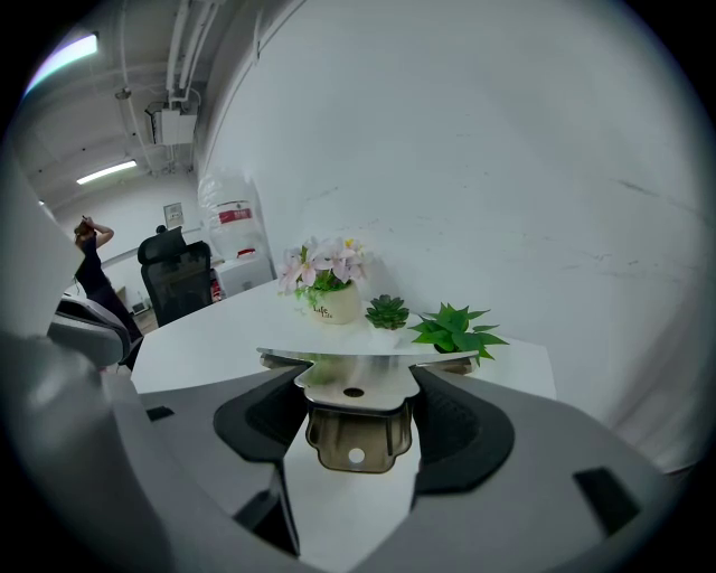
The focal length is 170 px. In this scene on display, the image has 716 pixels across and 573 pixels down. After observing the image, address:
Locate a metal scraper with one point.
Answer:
(356, 442)

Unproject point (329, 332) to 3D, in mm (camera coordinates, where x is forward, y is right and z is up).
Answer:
(345, -63, -99)

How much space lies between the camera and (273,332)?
358 millimetres

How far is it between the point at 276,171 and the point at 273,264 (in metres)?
0.49

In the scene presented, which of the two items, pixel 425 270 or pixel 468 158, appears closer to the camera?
pixel 468 158

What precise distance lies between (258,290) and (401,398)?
2.281 ft

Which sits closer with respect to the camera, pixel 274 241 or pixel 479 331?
pixel 479 331

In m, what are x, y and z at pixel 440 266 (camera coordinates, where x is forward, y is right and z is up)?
(0.346, 0.176, 0.041)

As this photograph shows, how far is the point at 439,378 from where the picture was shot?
81 mm

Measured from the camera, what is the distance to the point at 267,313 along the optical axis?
1.450 feet

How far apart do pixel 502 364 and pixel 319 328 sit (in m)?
0.35

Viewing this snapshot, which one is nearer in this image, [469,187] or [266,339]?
[469,187]

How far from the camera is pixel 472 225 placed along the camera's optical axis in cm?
27.7

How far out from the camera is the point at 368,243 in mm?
447

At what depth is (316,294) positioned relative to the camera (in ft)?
1.15

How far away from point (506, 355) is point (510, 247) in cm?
19.0

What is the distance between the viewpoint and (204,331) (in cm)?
37.1

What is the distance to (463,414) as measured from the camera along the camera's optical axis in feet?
0.19
